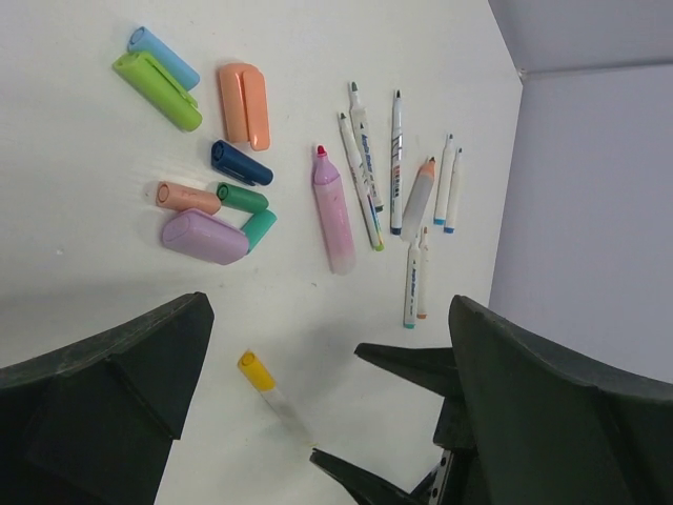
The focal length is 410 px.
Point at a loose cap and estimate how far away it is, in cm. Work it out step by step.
Location: (240, 163)
Opposite edges: (211, 150), (267, 185)
Apparent size = sqrt((267 - 211)**2 + (185 - 150)**2) = 66 px
Actual size ~ 3.9 cm
Depth = focal length * actual size / apparent size = 410 * 3.9 / 66 = 24.2 cm
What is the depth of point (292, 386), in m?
0.311
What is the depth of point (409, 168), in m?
0.425
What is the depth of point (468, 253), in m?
0.645
